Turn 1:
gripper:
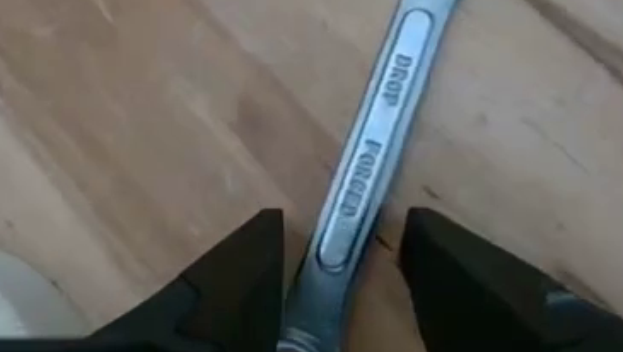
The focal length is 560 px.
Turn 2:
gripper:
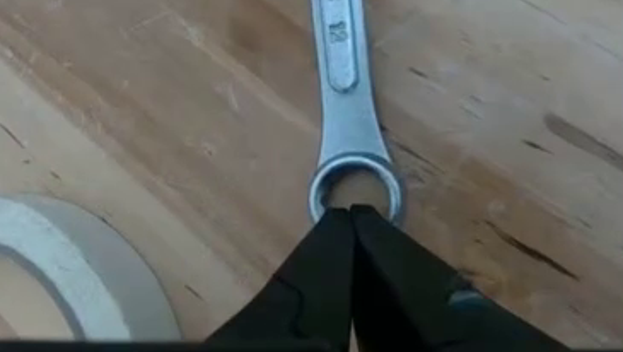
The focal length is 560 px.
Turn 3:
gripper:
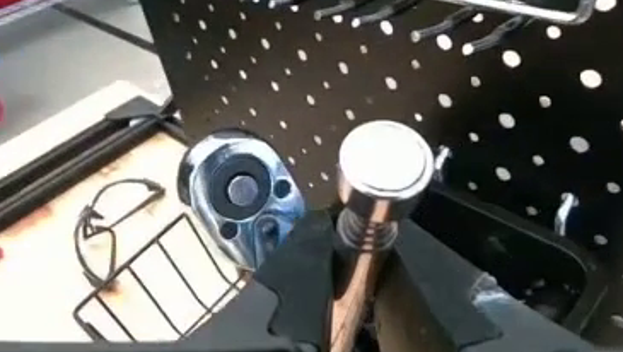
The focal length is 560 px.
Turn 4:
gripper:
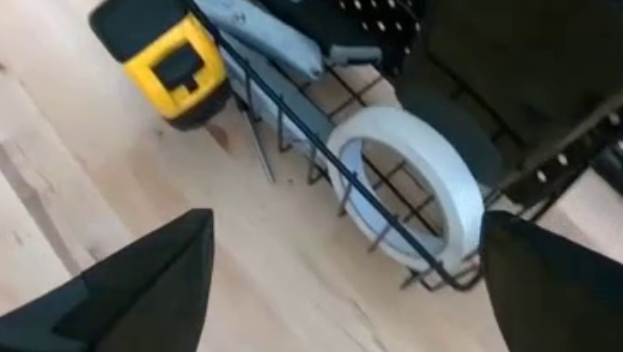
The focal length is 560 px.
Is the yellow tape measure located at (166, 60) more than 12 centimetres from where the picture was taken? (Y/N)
Y
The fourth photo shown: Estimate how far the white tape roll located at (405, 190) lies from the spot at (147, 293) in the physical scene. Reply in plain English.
The Euclidean distance from the spot at (147, 293) to the white tape roll located at (405, 190) measures 34.1 centimetres.
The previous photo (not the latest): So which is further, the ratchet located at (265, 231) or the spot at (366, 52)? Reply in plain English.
Between the ratchet located at (265, 231) and the spot at (366, 52), the object deeper in the scene is the spot at (366, 52).
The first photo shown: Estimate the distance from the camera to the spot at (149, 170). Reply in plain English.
The distance between the lens and the spot at (149, 170) is 9.7 centimetres.
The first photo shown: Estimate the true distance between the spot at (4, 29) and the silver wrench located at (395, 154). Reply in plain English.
Taking depth into account, the spot at (4, 29) and the silver wrench located at (395, 154) are 7.7 centimetres apart.
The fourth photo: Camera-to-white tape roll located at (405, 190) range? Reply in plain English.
The white tape roll located at (405, 190) sits 40.1 centimetres from the camera.
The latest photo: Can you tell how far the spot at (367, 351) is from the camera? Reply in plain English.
The distance from the camera to the spot at (367, 351) is 36.3 centimetres.
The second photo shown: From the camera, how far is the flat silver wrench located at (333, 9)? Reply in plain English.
The scene depth at the flat silver wrench located at (333, 9) is 10.7 centimetres.
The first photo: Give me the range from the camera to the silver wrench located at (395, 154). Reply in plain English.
The range from the camera to the silver wrench located at (395, 154) is 9.3 centimetres.
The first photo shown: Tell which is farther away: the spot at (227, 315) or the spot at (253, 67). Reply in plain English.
Of the spot at (227, 315) and the spot at (253, 67), the more remote from the camera is the spot at (253, 67).
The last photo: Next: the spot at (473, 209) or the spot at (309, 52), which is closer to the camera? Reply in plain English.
Weighing the spot at (473, 209) against the spot at (309, 52) for camera distance, the nearer is the spot at (473, 209).
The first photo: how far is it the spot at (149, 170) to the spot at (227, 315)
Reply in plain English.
Straight-line distance, the spot at (149, 170) to the spot at (227, 315): 4.2 centimetres.
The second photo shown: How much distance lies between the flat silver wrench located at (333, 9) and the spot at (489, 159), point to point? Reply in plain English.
As the crow flies, the flat silver wrench located at (333, 9) to the spot at (489, 159) is 4.1 centimetres.
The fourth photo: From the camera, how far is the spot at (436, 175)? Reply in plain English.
The spot at (436, 175) lies at roughly 27.4 centimetres from the camera.
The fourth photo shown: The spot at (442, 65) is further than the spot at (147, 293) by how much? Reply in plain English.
Along the viewing axis, the spot at (442, 65) lies beyond the spot at (147, 293) by 18.1 centimetres.
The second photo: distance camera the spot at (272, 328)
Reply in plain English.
The camera's distance to the spot at (272, 328) comes out to 6.2 centimetres.
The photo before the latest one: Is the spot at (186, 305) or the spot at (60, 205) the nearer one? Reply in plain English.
When the spot at (186, 305) and the spot at (60, 205) are compared by distance to the camera, the closer is the spot at (186, 305).
